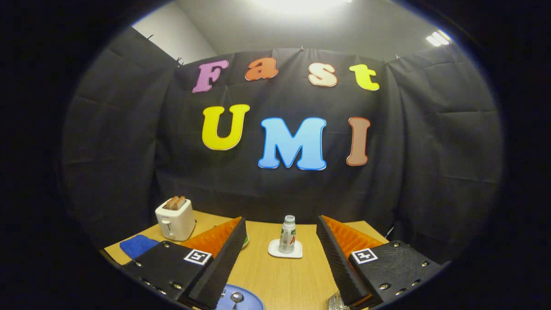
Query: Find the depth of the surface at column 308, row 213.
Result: Roughly 714 mm from the viewpoint.
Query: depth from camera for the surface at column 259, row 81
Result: That's 748 mm.
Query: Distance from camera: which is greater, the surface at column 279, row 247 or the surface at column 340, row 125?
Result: That's the surface at column 340, row 125.
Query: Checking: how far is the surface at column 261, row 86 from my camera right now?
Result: It's 746 mm away.
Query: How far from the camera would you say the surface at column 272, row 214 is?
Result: I'd say 738 mm.
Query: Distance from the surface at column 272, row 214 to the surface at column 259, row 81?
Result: That's roughly 826 mm.
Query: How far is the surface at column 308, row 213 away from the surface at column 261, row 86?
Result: They're about 809 mm apart.
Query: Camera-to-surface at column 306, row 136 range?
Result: The camera is 710 mm from the surface at column 306, row 136.
